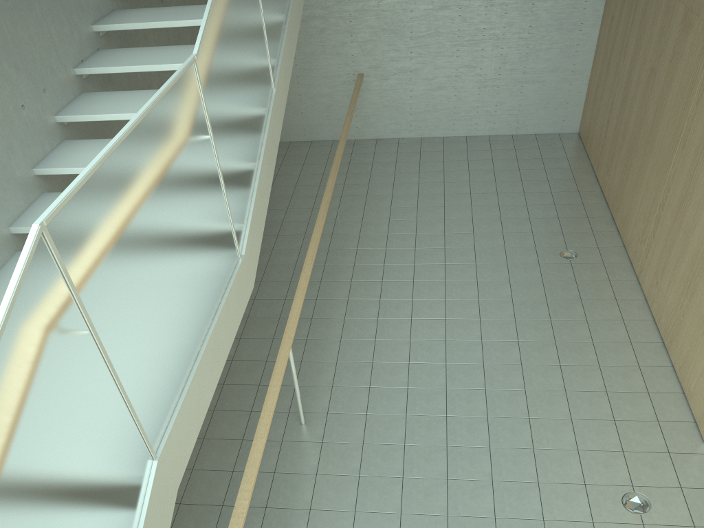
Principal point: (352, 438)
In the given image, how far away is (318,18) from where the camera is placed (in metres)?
7.56

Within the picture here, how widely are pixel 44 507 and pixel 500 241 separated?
5875 millimetres

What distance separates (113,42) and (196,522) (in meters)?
4.02

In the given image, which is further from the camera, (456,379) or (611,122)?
(611,122)

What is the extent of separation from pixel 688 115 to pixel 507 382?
2.59 m

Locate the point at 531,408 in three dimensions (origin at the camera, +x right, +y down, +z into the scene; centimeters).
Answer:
(144, -24, 469)

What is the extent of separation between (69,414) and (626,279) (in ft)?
18.3

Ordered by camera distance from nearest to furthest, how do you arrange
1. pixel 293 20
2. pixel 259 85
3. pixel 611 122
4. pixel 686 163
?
pixel 259 85 < pixel 293 20 < pixel 686 163 < pixel 611 122

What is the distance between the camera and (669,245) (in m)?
5.04

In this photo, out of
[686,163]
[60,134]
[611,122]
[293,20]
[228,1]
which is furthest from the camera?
[611,122]

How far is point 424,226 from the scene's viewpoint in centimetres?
676

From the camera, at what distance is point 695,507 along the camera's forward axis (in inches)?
156

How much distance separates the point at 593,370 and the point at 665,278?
1097mm

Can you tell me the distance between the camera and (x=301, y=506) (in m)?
4.19

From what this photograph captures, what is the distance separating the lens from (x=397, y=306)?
5.75 m

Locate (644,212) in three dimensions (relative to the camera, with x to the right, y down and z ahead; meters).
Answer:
(2.83, -2.19, 5.65)

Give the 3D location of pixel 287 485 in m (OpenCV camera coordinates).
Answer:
(-0.48, 0.34, 4.33)

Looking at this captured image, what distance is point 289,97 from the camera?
27.2 feet

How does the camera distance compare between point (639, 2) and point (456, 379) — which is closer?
point (456, 379)

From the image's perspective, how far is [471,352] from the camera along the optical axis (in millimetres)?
5204

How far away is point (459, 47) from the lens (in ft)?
25.1

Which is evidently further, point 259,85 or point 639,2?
point 639,2

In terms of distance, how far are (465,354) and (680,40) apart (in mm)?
3176
